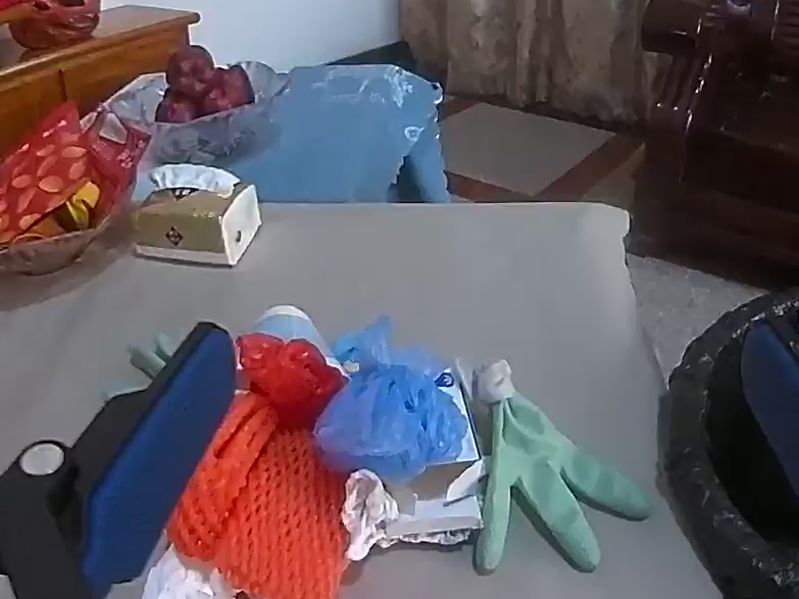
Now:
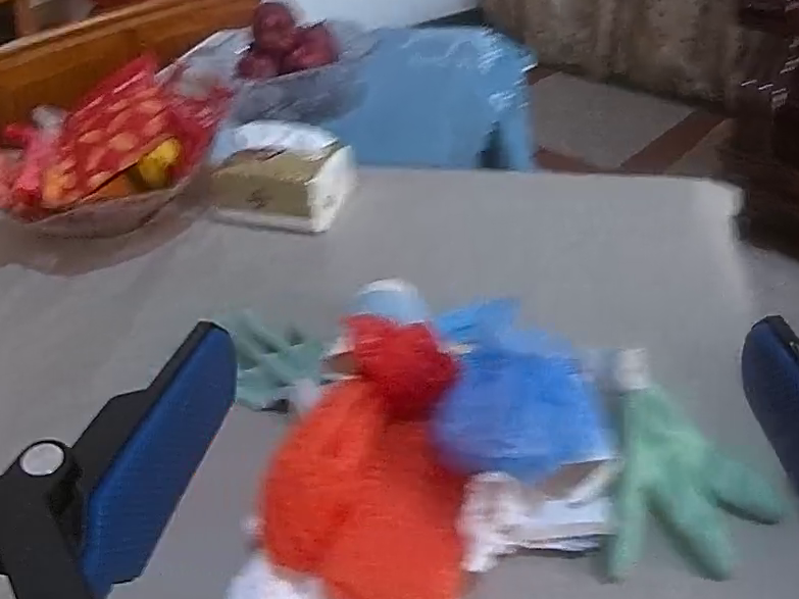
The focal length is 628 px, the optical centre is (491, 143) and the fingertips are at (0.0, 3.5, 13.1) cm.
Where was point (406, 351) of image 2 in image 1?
[290, 364]
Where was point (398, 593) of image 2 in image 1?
[289, 581]
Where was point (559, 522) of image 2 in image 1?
[432, 518]
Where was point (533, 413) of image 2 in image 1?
[397, 419]
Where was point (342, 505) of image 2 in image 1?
[233, 502]
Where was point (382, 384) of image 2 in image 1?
[270, 395]
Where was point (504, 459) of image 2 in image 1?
[369, 458]
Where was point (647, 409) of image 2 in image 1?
[515, 417]
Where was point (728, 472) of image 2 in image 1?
[594, 473]
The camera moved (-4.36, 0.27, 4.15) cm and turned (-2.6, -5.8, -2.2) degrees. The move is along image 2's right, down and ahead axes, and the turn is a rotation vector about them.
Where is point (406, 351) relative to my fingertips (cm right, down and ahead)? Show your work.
Same point in image 1: (290, 364)
Lens distortion: too large to triangulate
Estimated depth ~ 30.8 cm
Right of the camera ~ -4.4 cm
Down from the camera ~ 10.7 cm
Offset = (right, down, depth) - fingertips = (-4.4, 10.7, 30.8) - (0.0, 3.5, 13.1) = (-4.4, 7.2, 17.7) cm
Would closing now pinch that exact spot? no
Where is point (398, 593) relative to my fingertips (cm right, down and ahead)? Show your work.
Same point in image 1: (289, 581)
Lens distortion: too large to triangulate
Estimated depth ~ 22.1 cm
Right of the camera ~ -4.1 cm
Down from the camera ~ 19.7 cm
Offset = (right, down, depth) - fingertips = (-4.1, 19.7, 22.1) - (0.0, 3.5, 13.1) = (-4.1, 16.2, 9.0) cm
Would closing now pinch that exact spot? no
